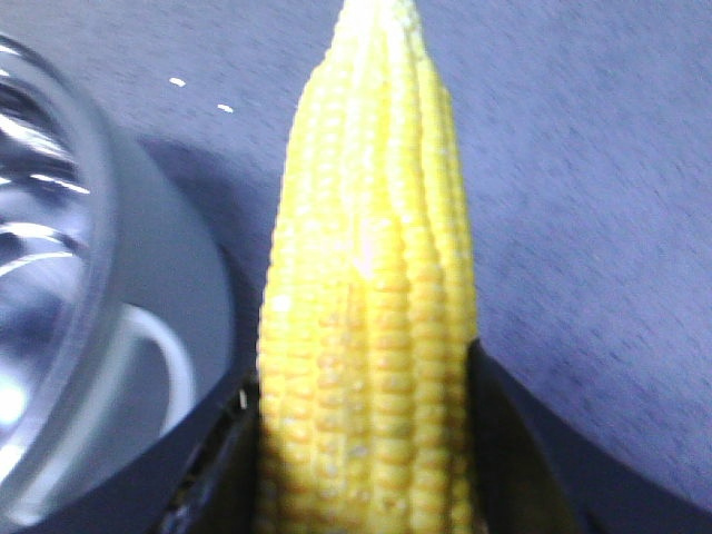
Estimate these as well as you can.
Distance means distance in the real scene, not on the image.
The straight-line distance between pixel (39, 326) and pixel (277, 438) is twenty-eight centimetres.
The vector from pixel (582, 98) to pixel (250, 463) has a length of thirty-four centimetres.
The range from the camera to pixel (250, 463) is eight centimetres.
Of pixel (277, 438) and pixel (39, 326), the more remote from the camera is pixel (39, 326).
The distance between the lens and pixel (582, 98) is thirty-five centimetres.
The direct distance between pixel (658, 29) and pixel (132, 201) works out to thirty-six centimetres.
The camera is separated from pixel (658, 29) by thirty-seven centimetres.
